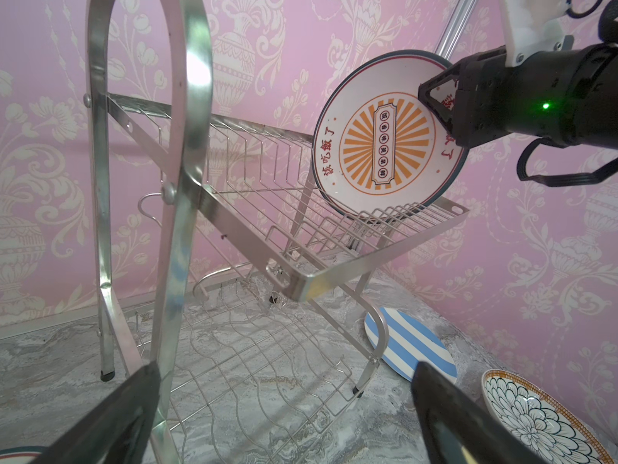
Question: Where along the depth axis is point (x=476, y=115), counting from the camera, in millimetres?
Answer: 233 mm.

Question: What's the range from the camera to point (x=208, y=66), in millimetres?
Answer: 99 mm.

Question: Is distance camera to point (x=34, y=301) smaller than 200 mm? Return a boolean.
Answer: False

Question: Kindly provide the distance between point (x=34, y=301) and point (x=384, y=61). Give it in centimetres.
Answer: 59.2 cm.

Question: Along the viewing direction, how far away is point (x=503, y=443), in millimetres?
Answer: 66 mm.

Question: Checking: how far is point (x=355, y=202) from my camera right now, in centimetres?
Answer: 37.1 cm.

